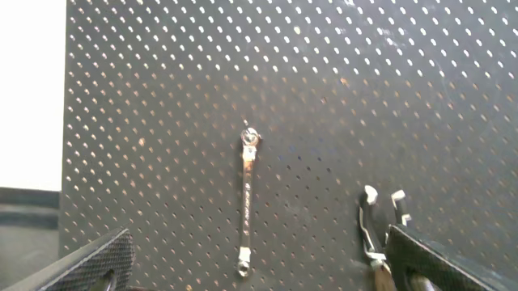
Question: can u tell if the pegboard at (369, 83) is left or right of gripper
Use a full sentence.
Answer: Compared with the jaws, the pegboard at (369, 83) is off to the right.

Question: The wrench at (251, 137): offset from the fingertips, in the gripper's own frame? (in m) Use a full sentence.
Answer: Using the gripper's own axes, the move from the fingertips to the wrench at (251, 137) is 0.019 meters left, 0.070 meters down and 0.241 meters forward.

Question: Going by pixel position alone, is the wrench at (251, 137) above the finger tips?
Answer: Yes.

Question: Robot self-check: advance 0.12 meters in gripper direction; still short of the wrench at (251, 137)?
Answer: Yes

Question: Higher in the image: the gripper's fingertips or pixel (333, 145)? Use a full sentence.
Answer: In the image, pixel (333, 145) appears higher than the gripper's fingertips.

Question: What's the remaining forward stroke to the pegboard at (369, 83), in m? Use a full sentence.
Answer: Along the tool axis, the pegboard at (369, 83) sits beyond the tool tip by 0.271 meters.

